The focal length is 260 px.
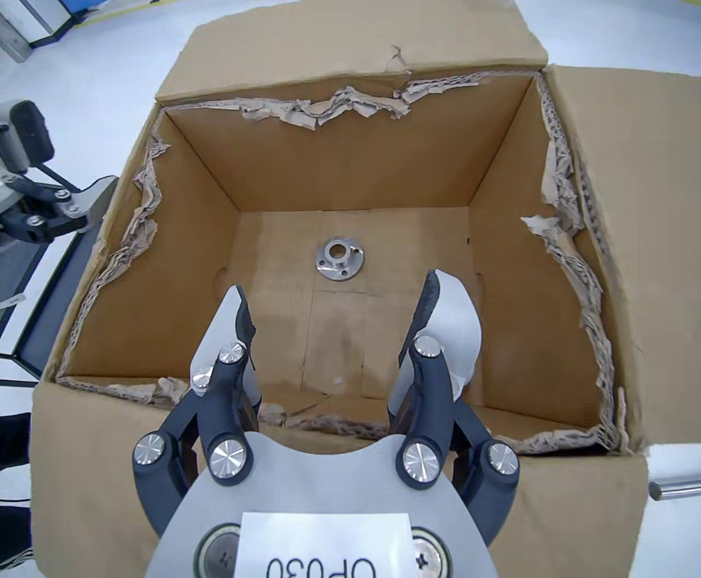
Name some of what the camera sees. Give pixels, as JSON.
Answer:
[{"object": "single round metal flange", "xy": [340, 258]}, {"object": "box", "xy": [354, 163]}]

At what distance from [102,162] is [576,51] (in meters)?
2.85

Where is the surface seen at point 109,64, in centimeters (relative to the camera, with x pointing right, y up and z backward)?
(-186.8, 180.5, -201.2)

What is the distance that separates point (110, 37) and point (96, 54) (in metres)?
0.27

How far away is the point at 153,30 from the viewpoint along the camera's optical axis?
2.10 metres

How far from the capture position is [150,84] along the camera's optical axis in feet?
5.77

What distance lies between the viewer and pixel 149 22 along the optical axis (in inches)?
86.35

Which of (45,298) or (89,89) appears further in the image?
(89,89)

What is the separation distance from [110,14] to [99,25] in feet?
0.72

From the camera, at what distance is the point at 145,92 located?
1730mm

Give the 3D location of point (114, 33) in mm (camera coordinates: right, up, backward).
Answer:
(-2107, 2383, -2262)

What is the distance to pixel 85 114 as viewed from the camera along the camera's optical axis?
5.866 ft

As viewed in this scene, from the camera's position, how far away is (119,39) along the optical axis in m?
2.18

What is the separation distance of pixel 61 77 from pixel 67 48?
0.67 metres

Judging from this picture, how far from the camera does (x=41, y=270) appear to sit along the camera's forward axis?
1.22 m

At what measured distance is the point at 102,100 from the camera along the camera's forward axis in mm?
1806
